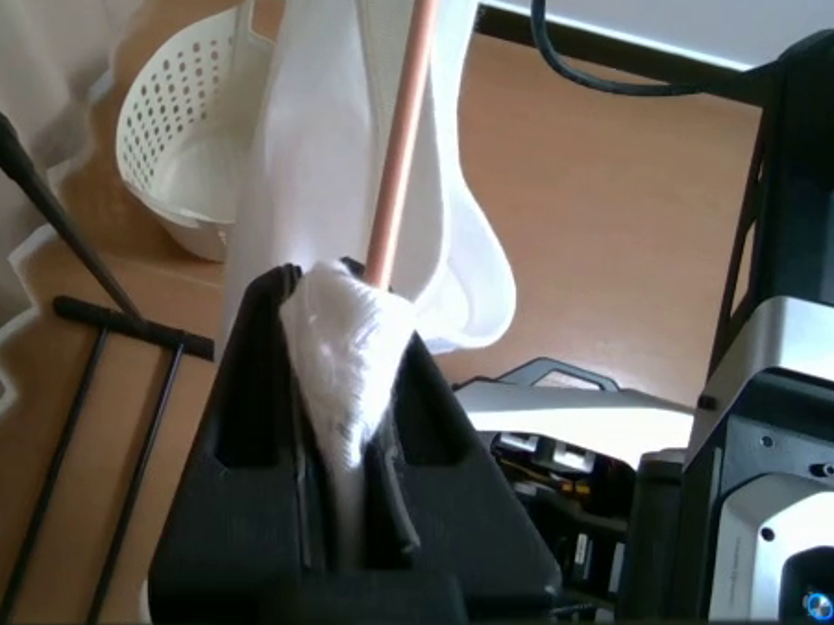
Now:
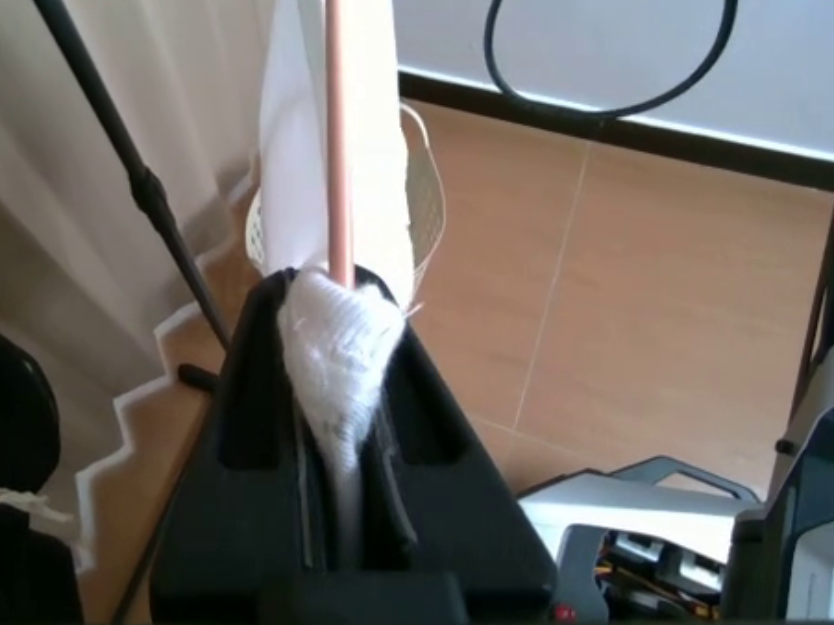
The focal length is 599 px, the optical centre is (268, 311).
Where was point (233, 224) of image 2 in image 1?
[93, 130]
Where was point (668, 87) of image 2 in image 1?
out of view
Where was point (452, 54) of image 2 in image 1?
out of view
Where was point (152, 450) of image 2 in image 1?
[37, 391]
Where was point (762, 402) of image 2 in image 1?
[618, 292]
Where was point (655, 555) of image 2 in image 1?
[532, 446]
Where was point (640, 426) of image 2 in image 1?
[517, 323]
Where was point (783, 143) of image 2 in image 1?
[645, 38]
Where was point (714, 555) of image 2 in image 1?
[583, 444]
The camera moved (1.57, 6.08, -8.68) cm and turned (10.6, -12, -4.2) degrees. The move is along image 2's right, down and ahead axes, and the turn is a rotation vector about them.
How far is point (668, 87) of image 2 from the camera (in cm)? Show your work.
Match in image 1: out of view, so can't triangulate
Depth ≈ 125.6 cm
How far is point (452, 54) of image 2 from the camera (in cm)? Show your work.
Match in image 1: out of view, so can't triangulate
Depth ≈ 144.4 cm
